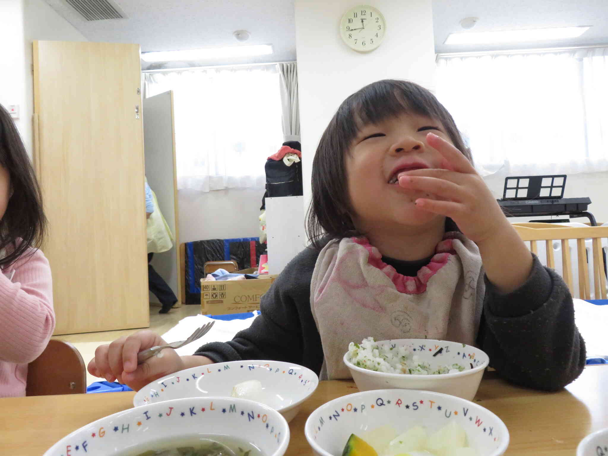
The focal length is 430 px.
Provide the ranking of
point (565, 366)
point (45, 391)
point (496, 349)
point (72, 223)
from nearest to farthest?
point (565, 366) < point (496, 349) < point (45, 391) < point (72, 223)

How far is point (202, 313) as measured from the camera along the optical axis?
312 cm

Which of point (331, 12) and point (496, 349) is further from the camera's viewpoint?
point (331, 12)

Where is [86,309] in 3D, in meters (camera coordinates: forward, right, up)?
(3.35, -1.70, -0.63)

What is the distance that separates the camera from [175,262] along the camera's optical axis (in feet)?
15.1

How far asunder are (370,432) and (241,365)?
0.82ft

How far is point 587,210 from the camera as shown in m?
4.19

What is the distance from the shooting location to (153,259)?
184 inches

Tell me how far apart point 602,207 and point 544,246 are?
10.2ft

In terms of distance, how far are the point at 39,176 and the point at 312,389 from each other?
11.4 ft

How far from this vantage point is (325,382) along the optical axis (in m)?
0.58

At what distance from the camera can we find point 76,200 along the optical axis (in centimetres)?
333

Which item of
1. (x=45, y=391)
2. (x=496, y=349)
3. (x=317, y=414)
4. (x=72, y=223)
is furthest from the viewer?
(x=72, y=223)

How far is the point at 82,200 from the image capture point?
3338mm

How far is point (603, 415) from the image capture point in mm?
438

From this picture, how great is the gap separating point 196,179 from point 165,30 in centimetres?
153

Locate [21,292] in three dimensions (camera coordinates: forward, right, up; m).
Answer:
(0.87, -0.57, -0.13)

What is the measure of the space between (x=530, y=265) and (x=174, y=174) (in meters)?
4.18

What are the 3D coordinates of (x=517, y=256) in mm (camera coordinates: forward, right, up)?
(525, 260, -34)

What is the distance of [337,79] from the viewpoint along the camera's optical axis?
3.40m

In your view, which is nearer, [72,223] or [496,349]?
[496,349]

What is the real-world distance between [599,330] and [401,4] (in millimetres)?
2901

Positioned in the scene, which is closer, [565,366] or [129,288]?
[565,366]
